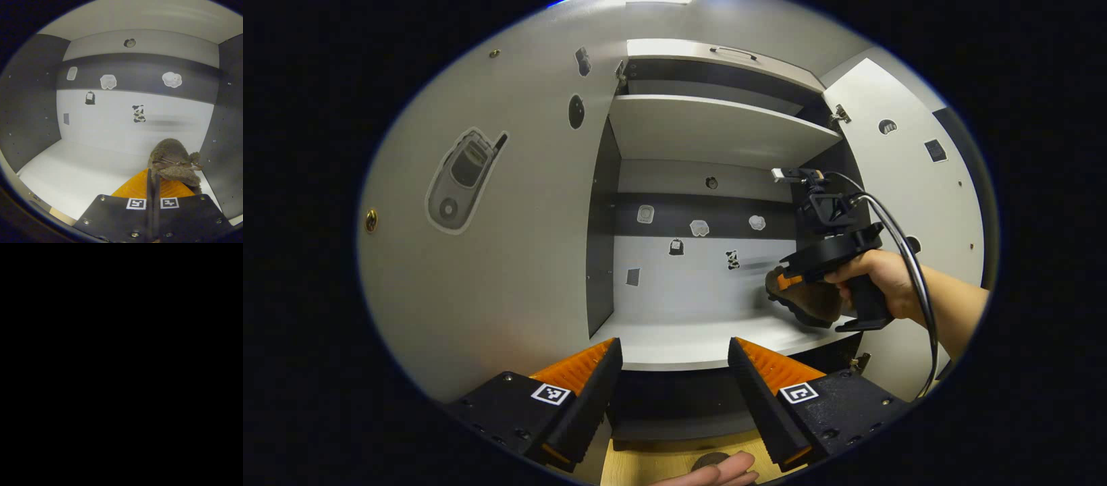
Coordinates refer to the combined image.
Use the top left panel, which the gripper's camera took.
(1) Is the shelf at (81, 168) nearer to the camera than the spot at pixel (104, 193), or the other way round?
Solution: The spot at pixel (104, 193)
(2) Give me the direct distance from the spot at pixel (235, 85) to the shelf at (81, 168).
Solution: About 16.6 inches
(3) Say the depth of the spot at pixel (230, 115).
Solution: About 5.1 inches
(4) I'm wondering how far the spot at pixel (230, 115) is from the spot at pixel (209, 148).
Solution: About 4.7 inches
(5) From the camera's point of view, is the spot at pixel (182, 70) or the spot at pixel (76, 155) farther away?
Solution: The spot at pixel (76, 155)
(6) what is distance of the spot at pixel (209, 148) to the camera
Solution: About 7.8 inches
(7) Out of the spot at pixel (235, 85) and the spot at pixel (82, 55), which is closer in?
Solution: The spot at pixel (235, 85)
